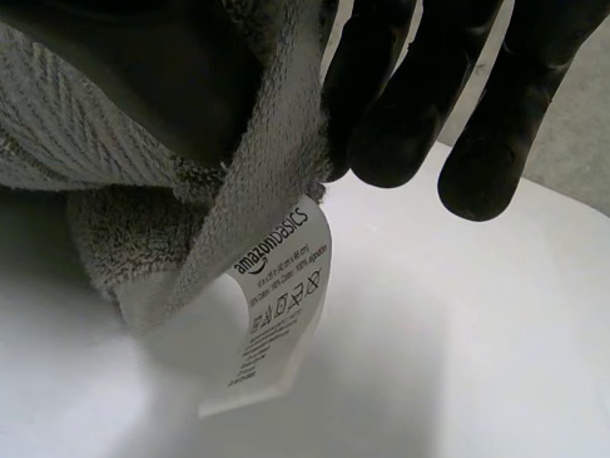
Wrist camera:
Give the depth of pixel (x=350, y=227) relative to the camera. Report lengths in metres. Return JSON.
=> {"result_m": 0.33}
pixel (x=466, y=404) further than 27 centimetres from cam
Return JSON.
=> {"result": false}
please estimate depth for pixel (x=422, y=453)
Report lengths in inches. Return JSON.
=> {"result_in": 7}
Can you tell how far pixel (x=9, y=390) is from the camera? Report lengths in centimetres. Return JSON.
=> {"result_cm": 15}
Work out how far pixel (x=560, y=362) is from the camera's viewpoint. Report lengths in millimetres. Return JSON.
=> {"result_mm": 261}
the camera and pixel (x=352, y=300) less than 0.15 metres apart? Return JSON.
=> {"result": false}
